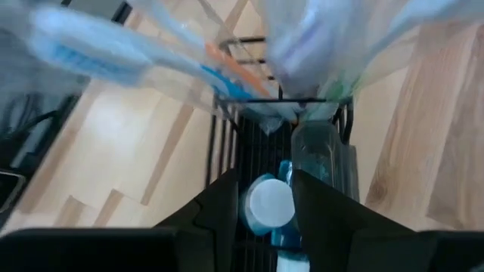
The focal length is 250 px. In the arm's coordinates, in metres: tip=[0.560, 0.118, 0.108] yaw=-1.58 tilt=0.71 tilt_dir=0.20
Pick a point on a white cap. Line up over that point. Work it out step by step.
White cap: at (271, 202)
Spot straight below the gripper: (267, 181)
Error right in the picture ≈ 0.001 m
Error up in the picture ≈ -0.010 m
Picture right, in the arm's axes = (cos(yaw), sin(yaw)) = (cos(-1.58), sin(-1.58)) = (-0.009, -1.000)
Picture up, in the arm's axes = (-sin(yaw), cos(yaw)) = (1.000, -0.009)
Move = error right × picture right + error up × picture up = 0.001 × (-0.009, -1.000) + (-0.010) × (1.000, -0.009) = (-0.010, -0.001) m
Goal = tip + move = (0.560, 0.118) + (-0.010, -0.001) = (0.550, 0.117) m
Length of the move = √((-0.010)² + (-0.001)²) = 0.010 m
Lined up already (within 0.02 m)? 0.010 < 0.02, so yes
